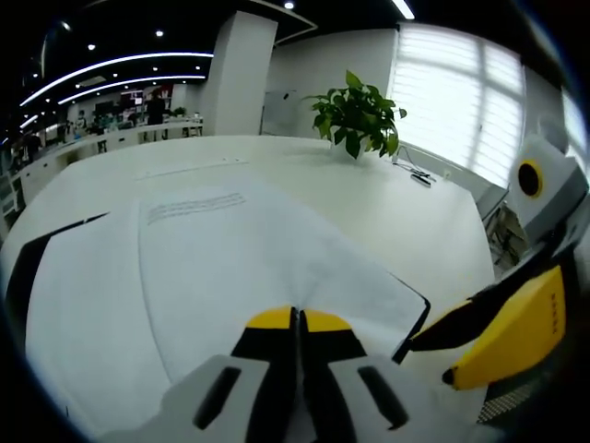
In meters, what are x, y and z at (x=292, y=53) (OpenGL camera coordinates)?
(-0.076, 3.125, -2.631)

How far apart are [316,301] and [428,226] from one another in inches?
11.65

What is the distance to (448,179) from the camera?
4.012 feet

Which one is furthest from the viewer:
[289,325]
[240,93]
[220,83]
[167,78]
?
[167,78]

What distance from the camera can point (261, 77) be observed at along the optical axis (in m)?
2.26

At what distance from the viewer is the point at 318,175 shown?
0.45 meters

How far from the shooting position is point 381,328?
10.8 centimetres

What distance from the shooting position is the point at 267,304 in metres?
0.12

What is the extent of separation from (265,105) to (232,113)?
3.666 feet

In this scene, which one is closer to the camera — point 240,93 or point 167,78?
point 240,93

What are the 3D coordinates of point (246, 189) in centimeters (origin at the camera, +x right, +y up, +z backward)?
(-7.7, 4.8, -28.7)

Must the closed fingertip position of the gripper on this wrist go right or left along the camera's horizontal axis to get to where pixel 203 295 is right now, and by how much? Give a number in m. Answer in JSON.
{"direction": "left", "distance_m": 0.067}

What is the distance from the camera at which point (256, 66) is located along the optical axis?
6.925ft

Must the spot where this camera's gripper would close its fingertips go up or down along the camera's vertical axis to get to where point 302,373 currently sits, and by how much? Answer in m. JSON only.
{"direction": "down", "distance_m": 0.027}

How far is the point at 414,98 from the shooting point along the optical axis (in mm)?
1617

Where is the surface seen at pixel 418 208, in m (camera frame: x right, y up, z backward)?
(0.283, 0.030, -0.386)

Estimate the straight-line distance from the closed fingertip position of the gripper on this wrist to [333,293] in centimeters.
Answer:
3.1

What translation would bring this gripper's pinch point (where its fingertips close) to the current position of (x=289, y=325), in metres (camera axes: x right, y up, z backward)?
(-0.007, 0.009, 0.033)

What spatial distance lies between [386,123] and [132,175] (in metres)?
0.81

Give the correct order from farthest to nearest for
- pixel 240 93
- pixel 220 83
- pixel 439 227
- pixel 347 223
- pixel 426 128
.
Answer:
pixel 240 93 → pixel 220 83 → pixel 426 128 → pixel 439 227 → pixel 347 223

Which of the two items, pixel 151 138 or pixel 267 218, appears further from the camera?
pixel 151 138

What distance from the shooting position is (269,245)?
17.6 cm

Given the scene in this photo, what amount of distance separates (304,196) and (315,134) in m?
2.70

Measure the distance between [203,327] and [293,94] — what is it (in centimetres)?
339.2

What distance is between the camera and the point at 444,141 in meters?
1.54

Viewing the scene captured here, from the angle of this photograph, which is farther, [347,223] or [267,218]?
[347,223]

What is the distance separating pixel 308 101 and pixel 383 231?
9.818 feet
